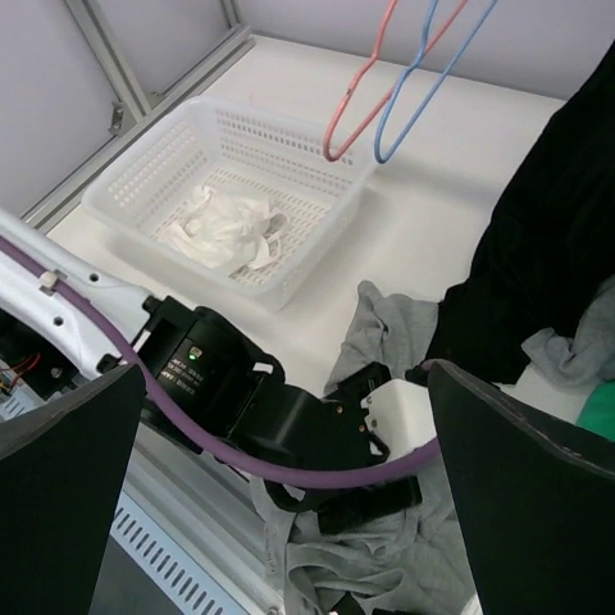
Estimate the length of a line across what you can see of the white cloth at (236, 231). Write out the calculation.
Actual span ≈ 14.7 cm
Edge pixels: (186, 208), (279, 251)
Span in the image = √((279 - 186)² + (251 - 208)²) = 102 px
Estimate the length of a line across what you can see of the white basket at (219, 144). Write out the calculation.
Actual span ≈ 28.7 cm
Edge pixels: (160, 279), (289, 118)
Span in the image = √((289 - 160)² + (279 - 118)²) = 206 px
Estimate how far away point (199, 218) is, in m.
0.690
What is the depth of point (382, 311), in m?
0.558
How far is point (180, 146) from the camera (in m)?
0.766
